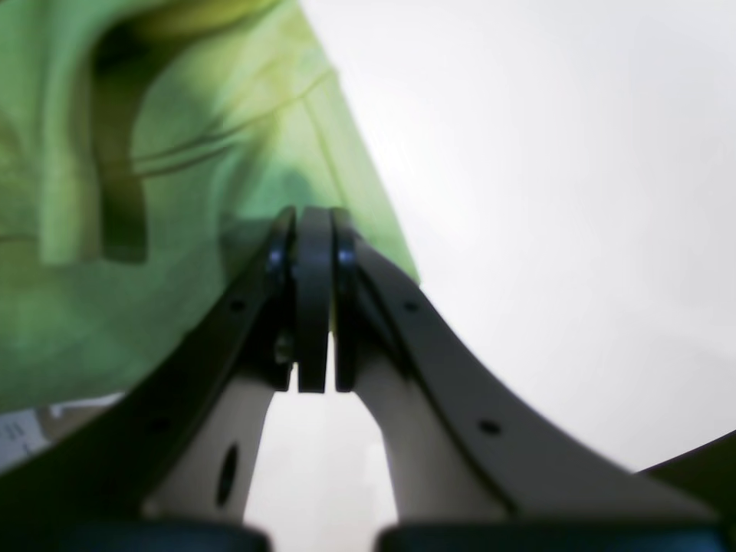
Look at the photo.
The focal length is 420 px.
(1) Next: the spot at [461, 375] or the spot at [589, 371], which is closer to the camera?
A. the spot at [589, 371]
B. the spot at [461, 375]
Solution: B.
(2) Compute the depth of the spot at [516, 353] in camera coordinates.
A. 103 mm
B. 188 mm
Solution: B.
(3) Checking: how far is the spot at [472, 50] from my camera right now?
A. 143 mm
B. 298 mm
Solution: A.
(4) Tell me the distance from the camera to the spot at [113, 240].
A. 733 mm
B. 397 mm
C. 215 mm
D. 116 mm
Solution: D.
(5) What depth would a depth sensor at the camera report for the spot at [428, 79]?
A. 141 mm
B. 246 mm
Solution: A.
